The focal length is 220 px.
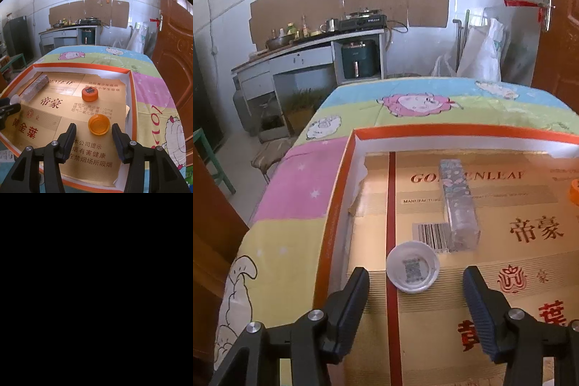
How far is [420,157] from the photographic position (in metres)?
0.217

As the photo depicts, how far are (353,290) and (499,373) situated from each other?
0.094 metres

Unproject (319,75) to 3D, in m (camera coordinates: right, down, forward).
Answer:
(-0.577, -0.975, 1.593)

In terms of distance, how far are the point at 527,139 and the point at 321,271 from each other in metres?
0.233

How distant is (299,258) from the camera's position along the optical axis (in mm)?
149

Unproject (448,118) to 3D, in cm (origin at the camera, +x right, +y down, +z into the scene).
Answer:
(8.3, -10.4, 28.6)

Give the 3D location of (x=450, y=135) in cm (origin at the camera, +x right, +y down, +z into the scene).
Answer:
(6.3, -5.9, 21.0)

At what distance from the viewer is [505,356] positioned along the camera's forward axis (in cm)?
5.3

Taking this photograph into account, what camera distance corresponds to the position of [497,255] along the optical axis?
12.9 cm

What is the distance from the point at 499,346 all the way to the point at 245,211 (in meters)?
1.411

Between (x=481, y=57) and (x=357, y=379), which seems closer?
(x=357, y=379)

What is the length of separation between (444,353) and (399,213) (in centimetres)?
10.5

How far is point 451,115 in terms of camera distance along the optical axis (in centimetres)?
29.4

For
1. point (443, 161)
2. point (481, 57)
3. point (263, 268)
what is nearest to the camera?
point (263, 268)

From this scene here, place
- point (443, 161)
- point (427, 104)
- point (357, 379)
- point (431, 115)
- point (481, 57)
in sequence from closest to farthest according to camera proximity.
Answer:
point (357, 379), point (443, 161), point (431, 115), point (427, 104), point (481, 57)

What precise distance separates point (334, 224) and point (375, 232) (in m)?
0.031

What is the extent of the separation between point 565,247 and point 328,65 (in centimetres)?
182.5

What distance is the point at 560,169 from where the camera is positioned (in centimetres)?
18.6

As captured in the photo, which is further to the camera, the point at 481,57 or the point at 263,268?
the point at 481,57

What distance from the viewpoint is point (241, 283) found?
13.4cm

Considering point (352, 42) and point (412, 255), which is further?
point (352, 42)

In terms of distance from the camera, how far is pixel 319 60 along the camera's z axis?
1.286m

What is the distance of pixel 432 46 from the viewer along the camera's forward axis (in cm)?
155.4
